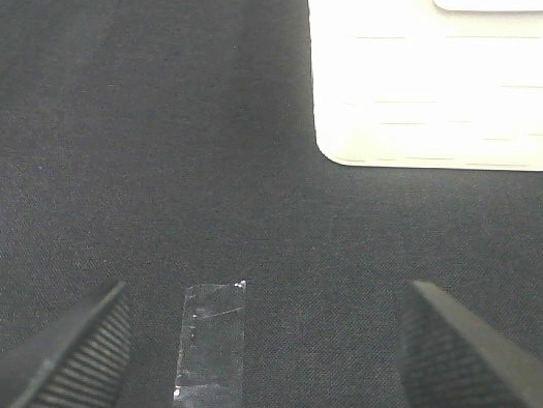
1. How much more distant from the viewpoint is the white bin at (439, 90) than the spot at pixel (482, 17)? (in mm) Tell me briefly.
56 mm more distance.
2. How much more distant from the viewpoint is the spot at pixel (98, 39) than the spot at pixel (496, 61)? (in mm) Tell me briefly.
222 mm more distance.
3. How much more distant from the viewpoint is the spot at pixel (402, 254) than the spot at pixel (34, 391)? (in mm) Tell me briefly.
314 mm more distance.
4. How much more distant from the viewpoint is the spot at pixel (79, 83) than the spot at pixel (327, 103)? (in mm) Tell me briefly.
122 mm more distance.
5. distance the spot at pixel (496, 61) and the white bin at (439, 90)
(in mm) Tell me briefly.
About 40 mm, straight-line.
